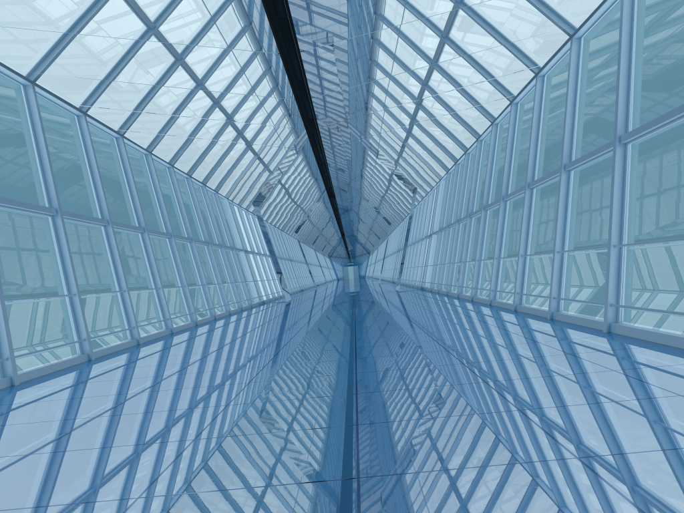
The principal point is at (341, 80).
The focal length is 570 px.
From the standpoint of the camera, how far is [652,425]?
2970 millimetres

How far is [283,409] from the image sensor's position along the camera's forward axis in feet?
13.5

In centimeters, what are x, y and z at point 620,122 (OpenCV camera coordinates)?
(362, 55, 733)

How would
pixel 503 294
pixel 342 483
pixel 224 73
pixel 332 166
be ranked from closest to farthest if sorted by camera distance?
pixel 342 483
pixel 224 73
pixel 332 166
pixel 503 294

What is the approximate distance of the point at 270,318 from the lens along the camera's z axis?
1425 cm

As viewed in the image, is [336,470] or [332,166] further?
[332,166]

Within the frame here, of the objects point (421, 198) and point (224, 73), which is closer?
point (224, 73)

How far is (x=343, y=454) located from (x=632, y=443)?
56.0 inches

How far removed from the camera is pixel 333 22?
6535mm

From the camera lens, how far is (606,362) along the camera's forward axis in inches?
188

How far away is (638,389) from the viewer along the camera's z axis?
3.75 m

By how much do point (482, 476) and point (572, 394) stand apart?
1649 mm

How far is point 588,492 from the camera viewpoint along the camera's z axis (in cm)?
221

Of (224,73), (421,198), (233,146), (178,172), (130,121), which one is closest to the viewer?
(224,73)

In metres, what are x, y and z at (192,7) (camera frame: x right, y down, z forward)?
(-1.59, -0.78, 6.03)

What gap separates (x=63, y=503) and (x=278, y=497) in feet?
3.35

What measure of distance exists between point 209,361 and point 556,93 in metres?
30.5

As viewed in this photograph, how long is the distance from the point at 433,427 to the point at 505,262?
22034 millimetres

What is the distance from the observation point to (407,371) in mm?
5190

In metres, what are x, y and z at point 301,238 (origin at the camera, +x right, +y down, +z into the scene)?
(-3.73, 14.63, 52.20)

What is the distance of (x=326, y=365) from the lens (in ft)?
19.5

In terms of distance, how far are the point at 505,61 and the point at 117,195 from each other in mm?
27067

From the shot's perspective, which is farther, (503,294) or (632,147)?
(632,147)
